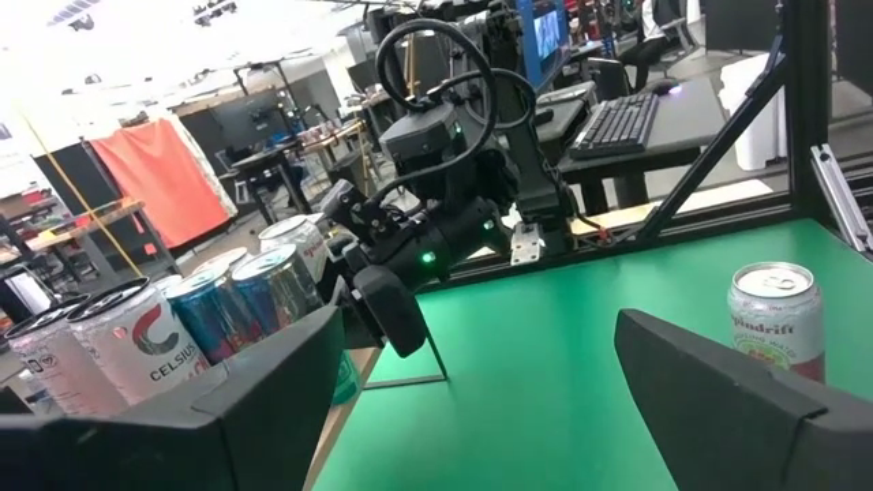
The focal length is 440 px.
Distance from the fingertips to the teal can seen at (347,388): 296 millimetres.
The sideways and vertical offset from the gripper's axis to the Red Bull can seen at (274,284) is 145 millimetres to the left and 93 millimetres down.
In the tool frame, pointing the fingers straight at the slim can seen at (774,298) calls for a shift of 255 millimetres to the right and 100 millimetres down.
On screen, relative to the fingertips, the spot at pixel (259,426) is lower.
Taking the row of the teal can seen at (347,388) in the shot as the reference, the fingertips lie above it.
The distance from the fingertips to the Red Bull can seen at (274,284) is 287 millimetres.
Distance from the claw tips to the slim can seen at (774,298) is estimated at 350 millimetres.
